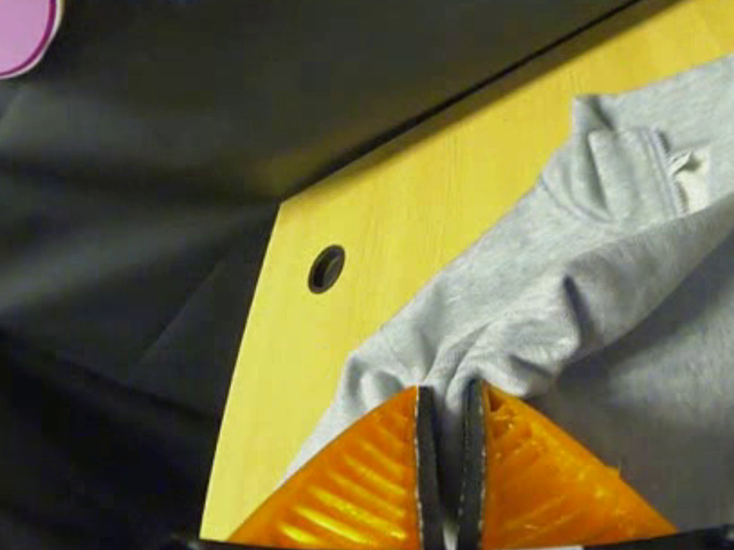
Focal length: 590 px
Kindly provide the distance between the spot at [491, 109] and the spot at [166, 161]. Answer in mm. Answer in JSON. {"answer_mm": 325}
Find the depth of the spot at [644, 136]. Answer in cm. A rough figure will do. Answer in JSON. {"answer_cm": 32}
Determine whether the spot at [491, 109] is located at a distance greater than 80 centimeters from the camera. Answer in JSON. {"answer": false}
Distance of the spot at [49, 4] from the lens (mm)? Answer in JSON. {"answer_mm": 370}
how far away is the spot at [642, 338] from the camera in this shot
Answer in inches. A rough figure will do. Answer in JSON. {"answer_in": 7}
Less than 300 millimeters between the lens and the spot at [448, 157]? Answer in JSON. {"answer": false}
